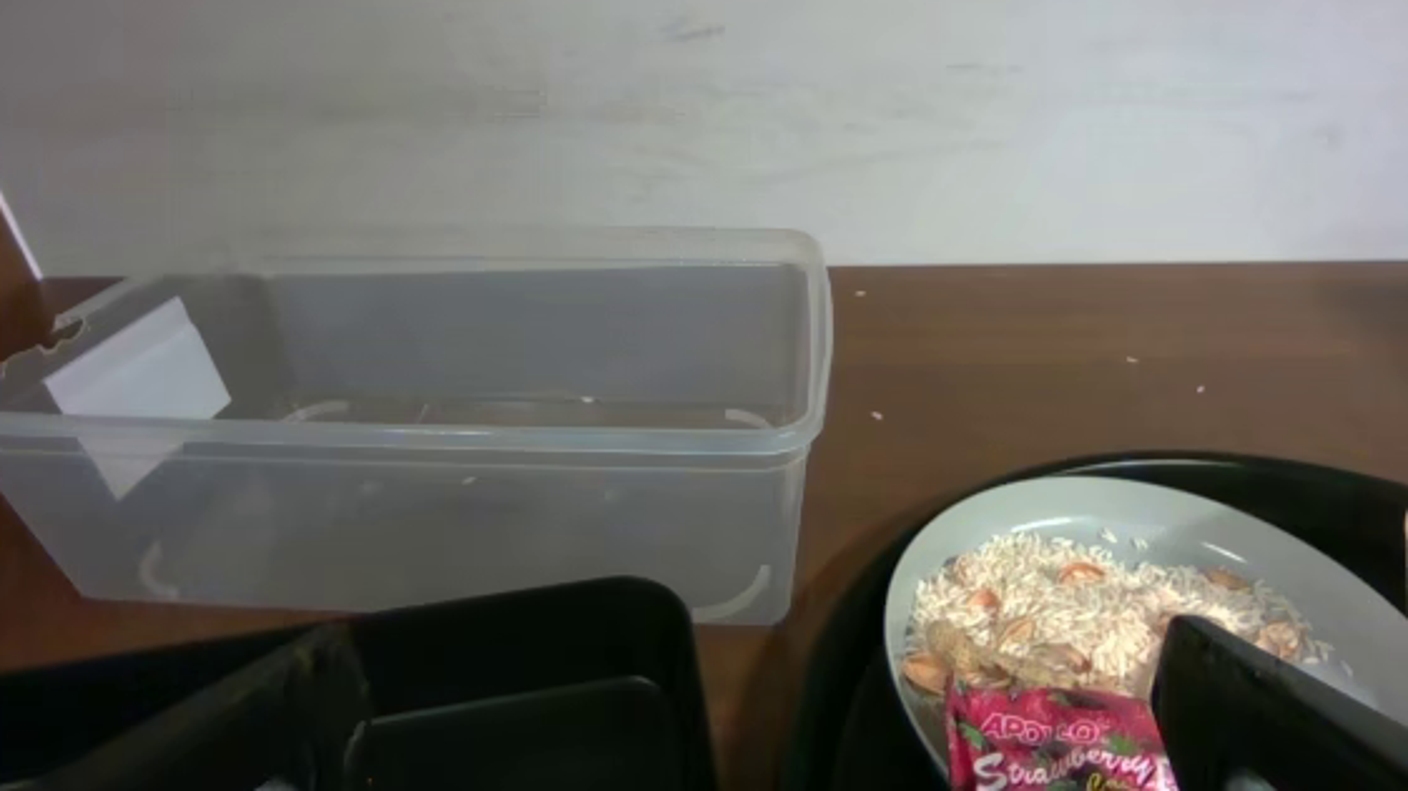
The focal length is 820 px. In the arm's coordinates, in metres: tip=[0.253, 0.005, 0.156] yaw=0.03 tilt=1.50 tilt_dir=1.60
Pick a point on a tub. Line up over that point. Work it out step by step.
Tub: pixel (440, 465)
Spot straight below the gripper: below the picture
Offset right in the picture ≈ -0.108 m
Offset up in the picture ≈ 0.151 m
Picture right, in the arm's axes = (cos(yaw), sin(yaw)) = (cos(0.03), sin(0.03)) = (1.000, 0.030)
Picture up, in the arm's axes = (-sin(yaw), cos(yaw)) = (-0.030, 1.000)
Move = offset right × picture right + offset up × picture up = -0.108 × (1.000, 0.030) + 0.151 × (-0.030, 1.000) = (-0.113, 0.148) m
Target = tip + move = (0.253, 0.005) + (-0.113, 0.148) = (0.140, 0.153) m
Length of the move = √((-0.113)² + 0.148²) = 0.186 m
Lined up to begin with (within 0.02 m)? 0.186 ≥ 0.02, so no
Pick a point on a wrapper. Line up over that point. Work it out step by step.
Wrapper: pixel (1052, 754)
Spot straight below the gripper: below the picture
Offset right in the picture ≈ 0.082 m
Offset up in the picture ≈ 0.083 m
Picture right, in the arm's axes = (cos(yaw), sin(yaw)) = (cos(0.03), sin(0.03)) = (1.000, 0.030)
Picture up, in the arm's axes = (-sin(yaw), cos(yaw)) = (-0.030, 1.000)
Move = offset right × picture right + offset up × picture up = 0.082 × (1.000, 0.030) + 0.083 × (-0.030, 1.000) = (0.080, 0.085) m
Target = tip + move = (0.253, 0.005) + (0.080, 0.085) = (0.333, 0.090) m
Length of the move = √(0.080² + 0.085²) = 0.117 m
Lined up to begin with (within 0.02 m)? 0.117 ≥ 0.02, so no
